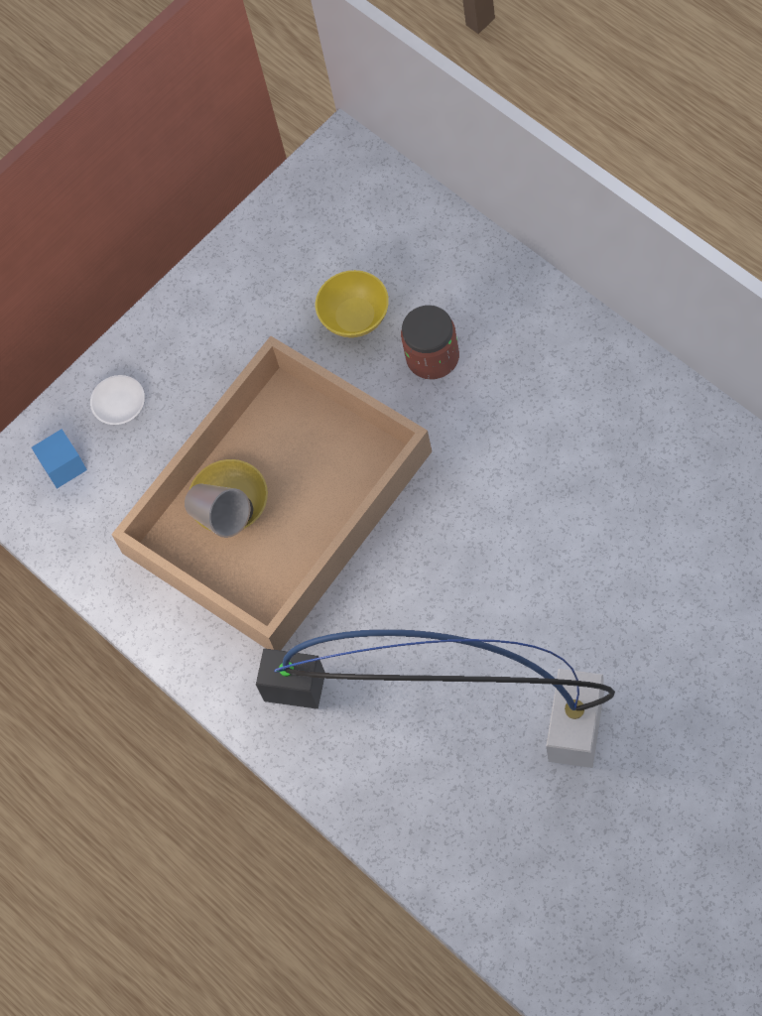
- Along the viewing direction, how far away is the bowl located at x=351, y=304 (m)?
- 3.54 metres.
- How far into the scene is the cup located at x=218, y=508, counting from the camera (m)?
- 3.37 metres.
- So how far away from us is the block located at x=59, y=458 in this picture (m)?
- 3.43 metres.
- Does the point at x=499, y=145 fall at a range of less than 1.4 metres from the camera?
- No.
- Estimate the camera's range to the point at x=277, y=360. Answer in m.
- 3.48 metres.
